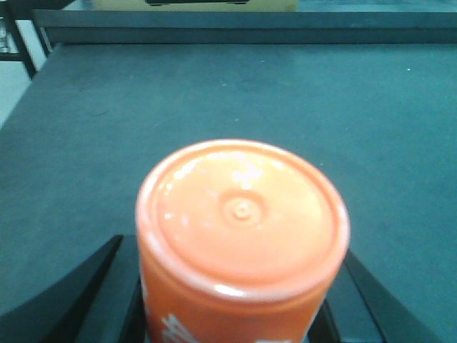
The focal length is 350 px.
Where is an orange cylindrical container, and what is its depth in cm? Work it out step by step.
Position in the image: (243, 225)
Opposite edges: (138, 241), (348, 241)
Span in pixels = 348 - 138 = 210 px
Physical span: about 4.8 cm
Depth = focal length * physical span / span in pixels = 350 * 4.8 / 210 = 8.0 cm
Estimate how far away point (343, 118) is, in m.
0.632
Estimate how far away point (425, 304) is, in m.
0.391
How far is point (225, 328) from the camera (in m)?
0.075
